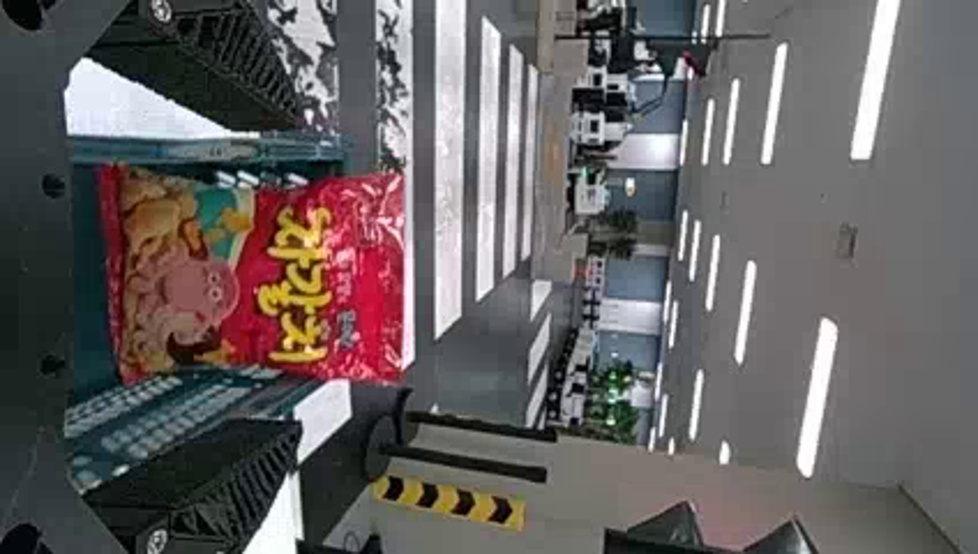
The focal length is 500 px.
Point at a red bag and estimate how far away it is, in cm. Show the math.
Pixel: (257, 273)
Edge pixels: (109, 274), (402, 274)
Size in pixels = 402 − 109 = 293 px
Actual size ≈ 22.4 cm
Distance = focal length × actual size / size in pixels = 500 × 22.4 / 293 = 38.2 cm
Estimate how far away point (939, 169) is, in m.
2.555
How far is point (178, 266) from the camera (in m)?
0.372
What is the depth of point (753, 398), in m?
5.352
